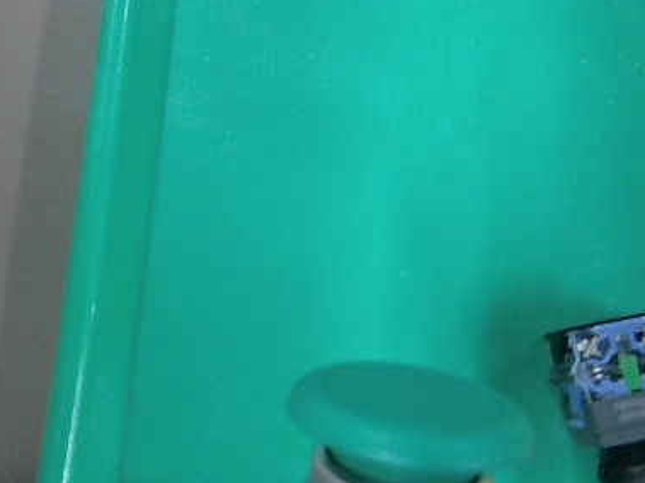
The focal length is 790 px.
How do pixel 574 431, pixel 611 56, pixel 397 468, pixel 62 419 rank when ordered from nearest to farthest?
pixel 397 468, pixel 62 419, pixel 574 431, pixel 611 56

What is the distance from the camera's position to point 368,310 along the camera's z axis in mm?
285

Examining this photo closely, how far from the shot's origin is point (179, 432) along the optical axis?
0.899 ft

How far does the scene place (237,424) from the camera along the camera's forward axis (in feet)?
0.904

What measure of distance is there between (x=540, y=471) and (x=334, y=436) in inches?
6.90

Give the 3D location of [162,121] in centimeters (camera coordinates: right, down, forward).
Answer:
(-5.9, -4.4, 29.0)

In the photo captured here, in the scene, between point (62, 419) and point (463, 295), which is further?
point (463, 295)

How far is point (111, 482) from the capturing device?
0.265m

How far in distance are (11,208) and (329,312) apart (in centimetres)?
12.3

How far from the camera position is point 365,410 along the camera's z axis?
135 millimetres

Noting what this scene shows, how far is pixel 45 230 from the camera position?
286mm

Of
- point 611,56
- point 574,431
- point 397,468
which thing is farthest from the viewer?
point 611,56

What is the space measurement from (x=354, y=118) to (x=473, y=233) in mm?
61

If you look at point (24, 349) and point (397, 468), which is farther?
point (24, 349)

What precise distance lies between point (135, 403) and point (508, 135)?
16.7 cm

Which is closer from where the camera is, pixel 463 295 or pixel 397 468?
pixel 397 468

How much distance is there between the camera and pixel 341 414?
5.30 inches

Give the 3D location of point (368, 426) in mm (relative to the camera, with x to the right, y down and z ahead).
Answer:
(8, 30, 130)

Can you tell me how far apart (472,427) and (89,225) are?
0.171m

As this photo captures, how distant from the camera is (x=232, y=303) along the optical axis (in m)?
0.282

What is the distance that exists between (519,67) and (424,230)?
2.87 inches

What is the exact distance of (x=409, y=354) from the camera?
0.284m

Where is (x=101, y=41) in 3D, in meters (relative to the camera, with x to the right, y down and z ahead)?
(-0.077, -0.070, 0.275)
